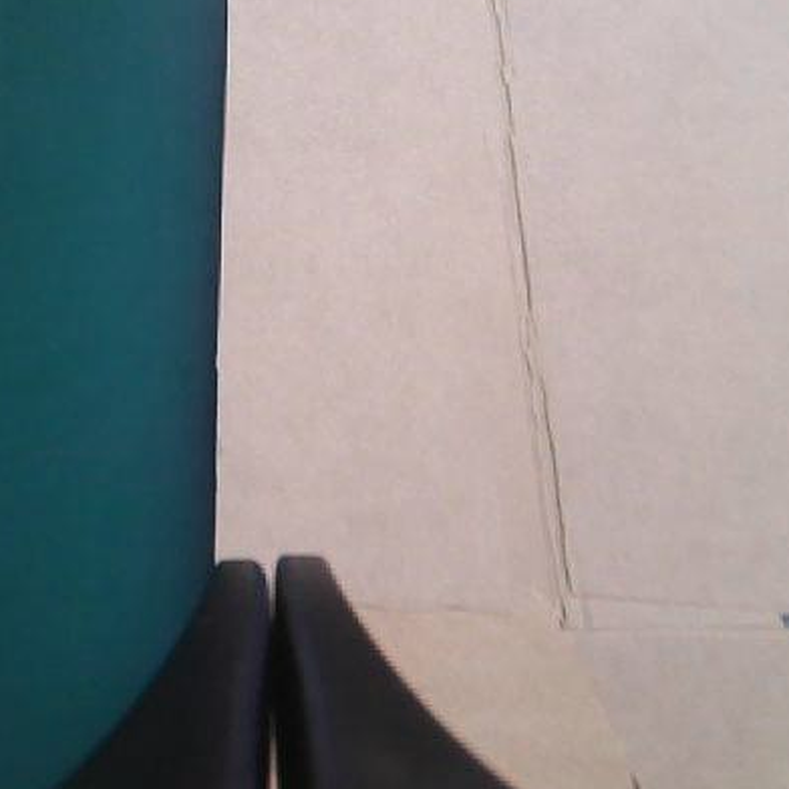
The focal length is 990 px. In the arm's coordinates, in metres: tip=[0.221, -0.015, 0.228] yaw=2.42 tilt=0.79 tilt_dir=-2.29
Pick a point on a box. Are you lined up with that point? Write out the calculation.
Box: at (594, 298)
Where the gripper would land if lowered vertically: (279, 737)
Offset right in the image ≈ 0.102 m
Offset up in the image ≈ 0.126 m
Image right, in the arm's axes = (cos(yaw), sin(yaw)) = (cos(2.42), sin(2.42)) = (-0.751, 0.661)
Image up, in the arm's axes = (-sin(yaw), cos(yaw)) = (-0.661, -0.751)
Move = offset right × image right + offset up × image up = 0.102 × (-0.751, 0.661) + 0.126 × (-0.661, -0.751) = (-0.160, -0.027) m
New position = tip + move = (0.221, -0.015) + (-0.160, -0.027) = (0.061, -0.042) m
Distance to move = √((-0.160)² + (-0.027)²) = 0.162 m
Lined up (within 0.02 m)? 0.162 ≥ 0.02, so no
